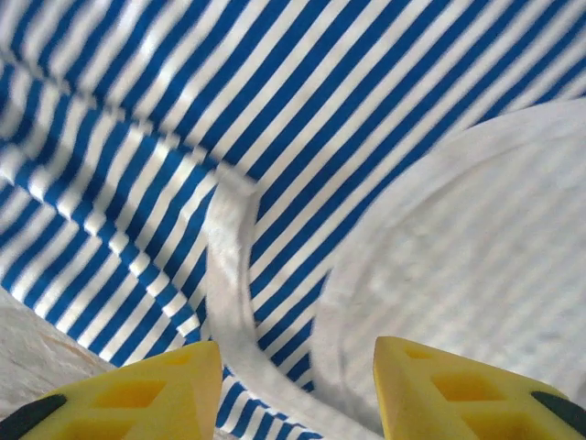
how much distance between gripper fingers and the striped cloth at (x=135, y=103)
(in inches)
Roughly 3.8 in.
